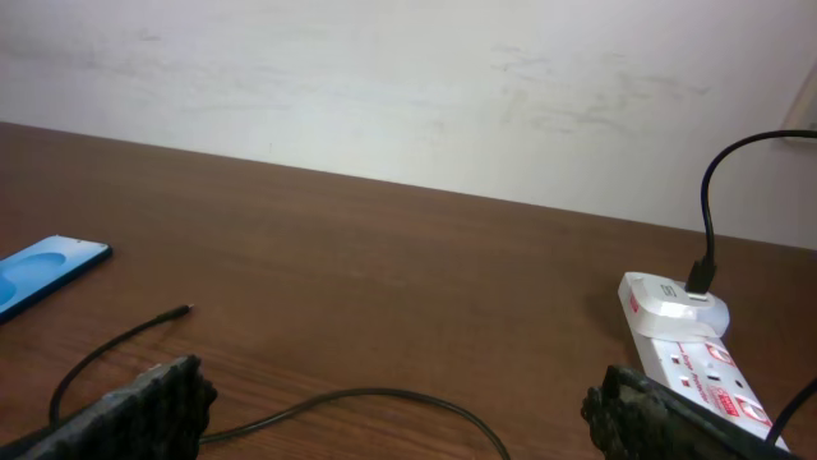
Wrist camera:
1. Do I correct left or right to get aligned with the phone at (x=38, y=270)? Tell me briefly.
left
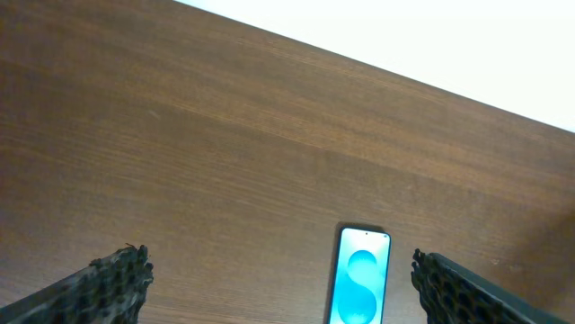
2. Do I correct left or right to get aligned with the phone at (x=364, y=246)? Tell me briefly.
right
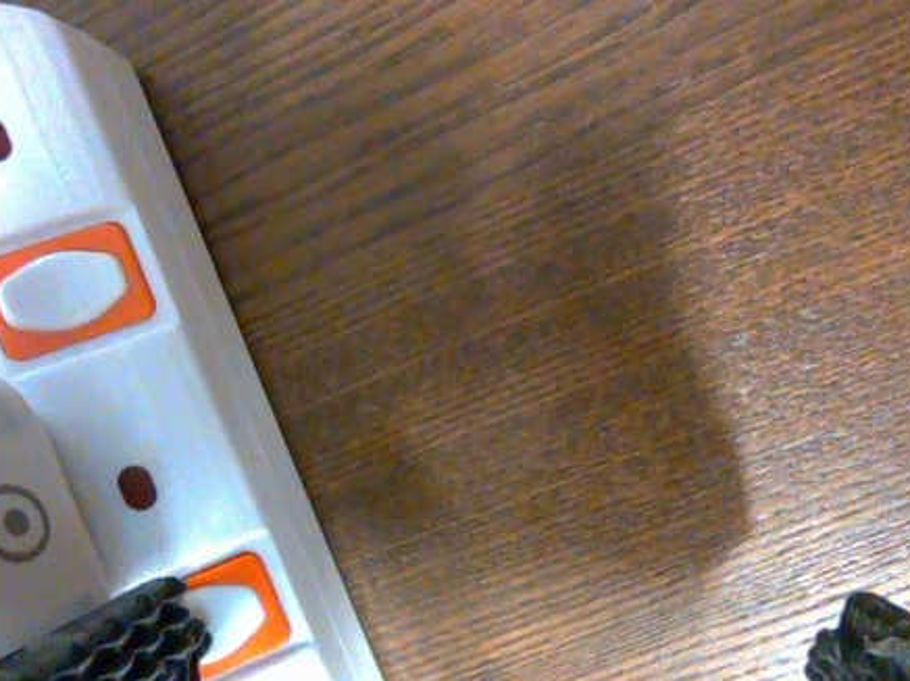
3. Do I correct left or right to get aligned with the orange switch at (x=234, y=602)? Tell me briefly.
left
